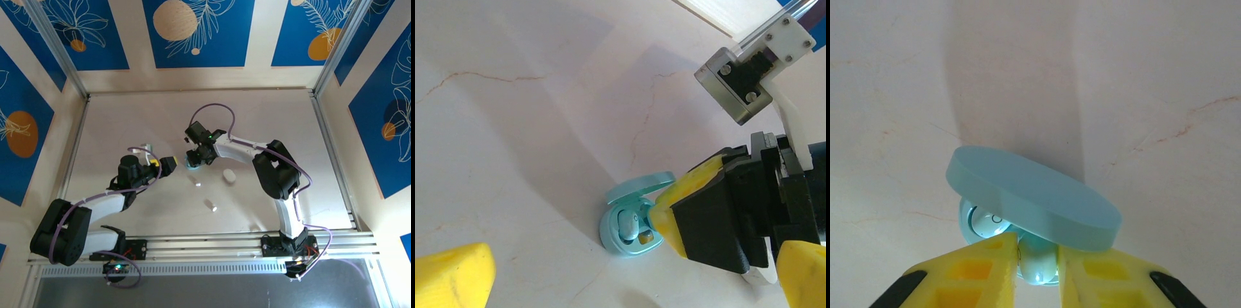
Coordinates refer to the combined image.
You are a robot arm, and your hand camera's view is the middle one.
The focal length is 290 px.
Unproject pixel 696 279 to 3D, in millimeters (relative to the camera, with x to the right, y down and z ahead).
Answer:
(67, 111, 249)

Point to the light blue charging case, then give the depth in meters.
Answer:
[616, 239], 0.193 meters

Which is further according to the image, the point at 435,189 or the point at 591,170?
the point at 591,170

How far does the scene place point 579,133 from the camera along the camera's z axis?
241 millimetres

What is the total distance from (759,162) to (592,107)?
162 millimetres

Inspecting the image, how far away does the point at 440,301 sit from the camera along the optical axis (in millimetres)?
72

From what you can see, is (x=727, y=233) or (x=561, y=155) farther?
(x=561, y=155)

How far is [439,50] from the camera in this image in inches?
7.67

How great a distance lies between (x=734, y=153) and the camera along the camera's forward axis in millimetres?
190

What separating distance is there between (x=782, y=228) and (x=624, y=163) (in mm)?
150

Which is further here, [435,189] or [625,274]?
[625,274]

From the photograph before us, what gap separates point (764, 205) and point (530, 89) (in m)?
0.187

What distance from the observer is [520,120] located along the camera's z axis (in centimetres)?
21.0

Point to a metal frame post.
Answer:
(738, 86)

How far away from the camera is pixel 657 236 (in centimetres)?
20.7

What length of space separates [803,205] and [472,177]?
176 mm

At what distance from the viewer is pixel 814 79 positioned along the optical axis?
0.685 m

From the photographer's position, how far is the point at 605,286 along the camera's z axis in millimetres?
192

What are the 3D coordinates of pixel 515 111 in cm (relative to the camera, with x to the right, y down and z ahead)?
(-7.7, -3.1, 21.1)
